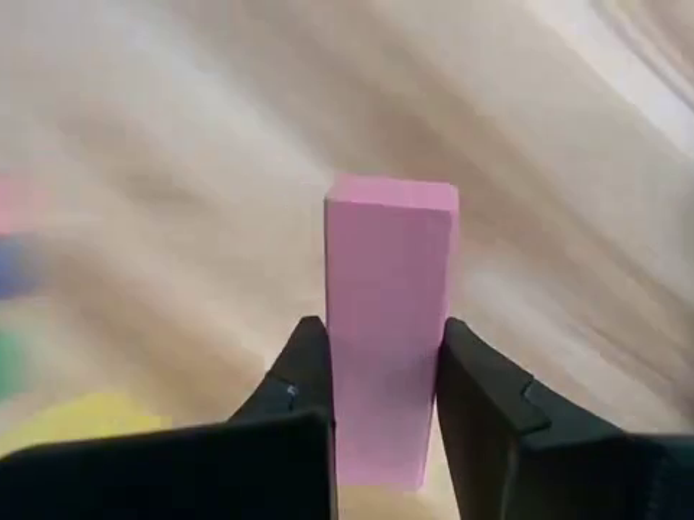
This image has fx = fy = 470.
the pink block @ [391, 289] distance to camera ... 9 centimeters
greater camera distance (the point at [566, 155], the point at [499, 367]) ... the point at [566, 155]
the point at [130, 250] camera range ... 22 centimeters
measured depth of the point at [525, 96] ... 17 centimeters
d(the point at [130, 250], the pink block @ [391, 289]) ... 17 centimeters
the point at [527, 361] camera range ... 20 centimeters
